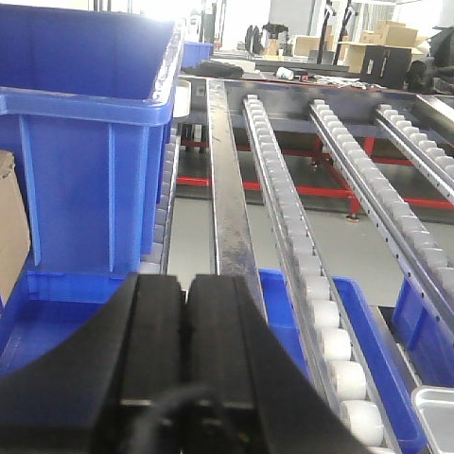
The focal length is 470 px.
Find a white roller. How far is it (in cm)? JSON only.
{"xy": [347, 374], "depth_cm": 36.7}
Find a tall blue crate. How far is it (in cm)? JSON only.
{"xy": [88, 123], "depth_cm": 33.7}
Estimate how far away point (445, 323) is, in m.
0.466
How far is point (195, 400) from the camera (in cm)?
7.6
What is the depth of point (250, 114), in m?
0.938
